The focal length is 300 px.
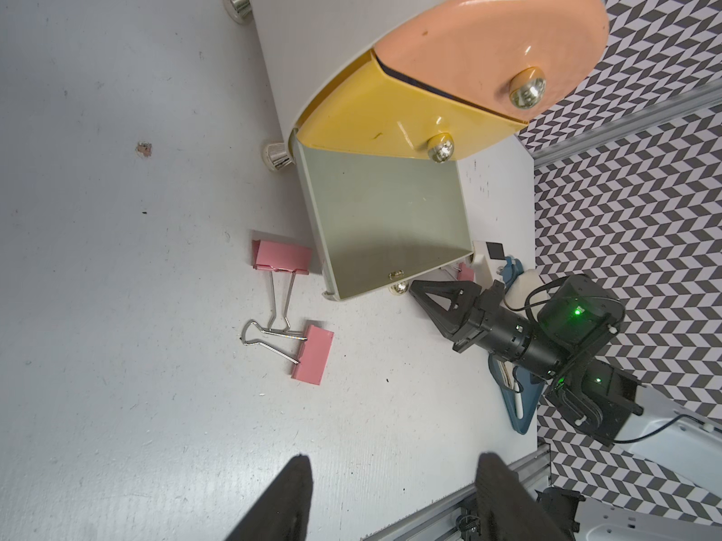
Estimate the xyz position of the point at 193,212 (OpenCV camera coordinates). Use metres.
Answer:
(-0.137, -0.044, 0.262)

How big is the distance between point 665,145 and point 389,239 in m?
0.75

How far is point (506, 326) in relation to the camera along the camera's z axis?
350mm

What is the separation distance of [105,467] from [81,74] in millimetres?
251

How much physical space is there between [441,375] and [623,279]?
54.0 cm

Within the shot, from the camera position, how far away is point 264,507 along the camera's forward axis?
0.07 m

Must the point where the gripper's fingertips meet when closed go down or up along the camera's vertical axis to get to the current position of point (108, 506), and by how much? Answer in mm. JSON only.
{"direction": "down", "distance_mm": 92}

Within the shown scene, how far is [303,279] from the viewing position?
1.054 ft

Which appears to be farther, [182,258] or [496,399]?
[496,399]

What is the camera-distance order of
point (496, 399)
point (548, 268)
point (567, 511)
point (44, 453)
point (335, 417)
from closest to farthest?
point (44, 453) → point (335, 417) → point (567, 511) → point (496, 399) → point (548, 268)

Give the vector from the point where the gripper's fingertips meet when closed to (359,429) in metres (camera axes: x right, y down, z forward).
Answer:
(-0.006, 0.119, 0.253)

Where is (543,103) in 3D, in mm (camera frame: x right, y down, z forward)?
(152, -129, 250)

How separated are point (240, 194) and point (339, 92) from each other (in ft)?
0.49

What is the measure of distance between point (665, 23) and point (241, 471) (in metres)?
0.87

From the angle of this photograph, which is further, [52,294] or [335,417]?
[335,417]

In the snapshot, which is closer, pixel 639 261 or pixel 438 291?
pixel 438 291

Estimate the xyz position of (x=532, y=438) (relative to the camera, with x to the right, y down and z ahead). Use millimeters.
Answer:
(396, 363, 657)

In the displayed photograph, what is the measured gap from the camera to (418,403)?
0.42m

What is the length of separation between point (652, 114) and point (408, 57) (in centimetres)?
82.9

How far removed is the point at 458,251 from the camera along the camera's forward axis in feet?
1.22

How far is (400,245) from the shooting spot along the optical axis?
34.8 centimetres

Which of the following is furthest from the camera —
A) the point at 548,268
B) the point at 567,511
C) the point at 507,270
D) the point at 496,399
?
the point at 548,268

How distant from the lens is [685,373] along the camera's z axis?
22.47 inches

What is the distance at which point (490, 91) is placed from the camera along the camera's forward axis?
212 mm

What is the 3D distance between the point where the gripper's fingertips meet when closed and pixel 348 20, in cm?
19.1

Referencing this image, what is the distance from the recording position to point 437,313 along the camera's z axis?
0.38m

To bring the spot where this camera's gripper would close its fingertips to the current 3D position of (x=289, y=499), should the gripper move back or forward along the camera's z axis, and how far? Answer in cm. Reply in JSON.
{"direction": "back", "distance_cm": 1.9}
